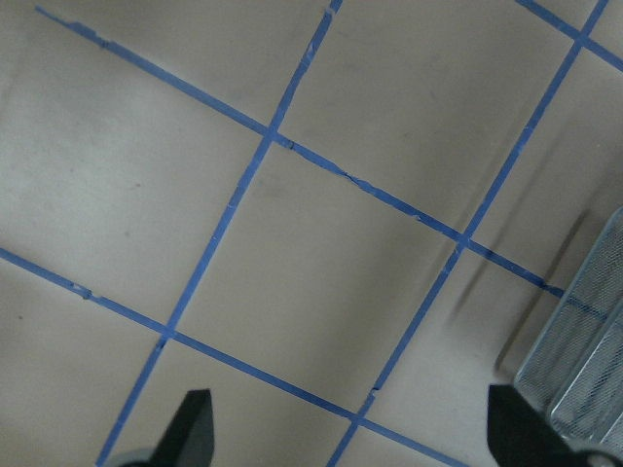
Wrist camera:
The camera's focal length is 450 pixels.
**Question:** If I drew a straight line from pixel [204, 246] to pixel [241, 274], how long would it be? Report lengths in centimeters.
**Answer:** 4.8

**Question:** What distance is pixel [367, 200] from the camera at? Report lengths in centimeters.
**Answer:** 47.2

**Question:** I want to know how far pixel [241, 274] is from the camera. Report lengths in centimeters.
**Answer:** 47.6

**Question:** What is the distance between the camera and pixel [276, 109]? Report lengths in centimeters.
**Answer:** 45.0

**Question:** Is pixel [201, 74] less than 20 cm from the camera?
**Answer:** No

